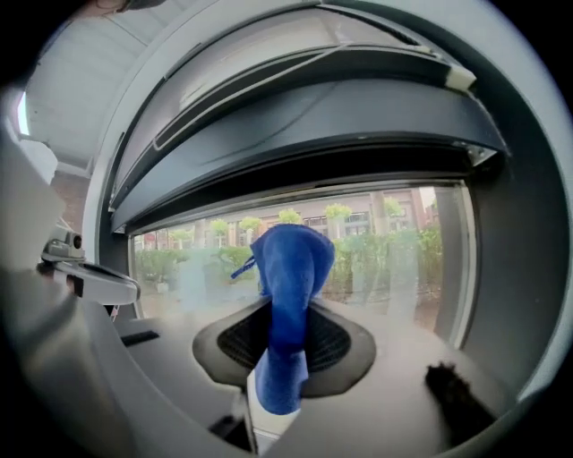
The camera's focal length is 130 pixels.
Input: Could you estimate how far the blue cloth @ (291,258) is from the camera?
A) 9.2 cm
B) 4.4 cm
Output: A) 9.2 cm
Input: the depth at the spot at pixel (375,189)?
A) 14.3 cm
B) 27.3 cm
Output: A) 14.3 cm
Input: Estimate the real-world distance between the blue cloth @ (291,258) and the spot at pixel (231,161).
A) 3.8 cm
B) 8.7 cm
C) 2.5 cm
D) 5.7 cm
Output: B) 8.7 cm
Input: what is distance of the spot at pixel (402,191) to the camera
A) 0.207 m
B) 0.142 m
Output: B) 0.142 m
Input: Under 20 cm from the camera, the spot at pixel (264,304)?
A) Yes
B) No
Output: A) Yes
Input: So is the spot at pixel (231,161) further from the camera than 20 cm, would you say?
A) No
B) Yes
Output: A) No
